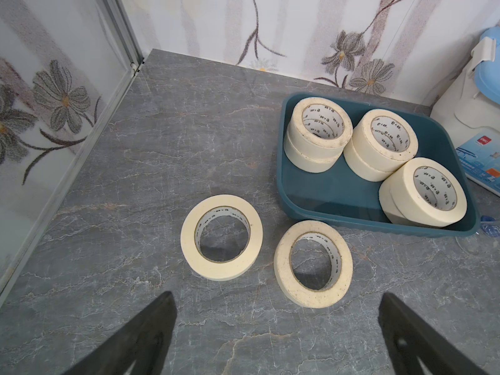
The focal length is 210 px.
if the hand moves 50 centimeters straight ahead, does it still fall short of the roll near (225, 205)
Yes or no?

no

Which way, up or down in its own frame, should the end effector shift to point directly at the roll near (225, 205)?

down

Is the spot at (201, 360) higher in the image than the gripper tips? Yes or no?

no

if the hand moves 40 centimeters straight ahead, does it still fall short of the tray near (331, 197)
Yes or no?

no

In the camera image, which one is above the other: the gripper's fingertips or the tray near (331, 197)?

the tray near (331, 197)

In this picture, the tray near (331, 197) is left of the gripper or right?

right

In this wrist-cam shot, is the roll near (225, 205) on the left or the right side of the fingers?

left

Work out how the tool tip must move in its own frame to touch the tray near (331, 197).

10.8 centimeters to the right, 11.2 centimeters down and 28.4 centimeters forward

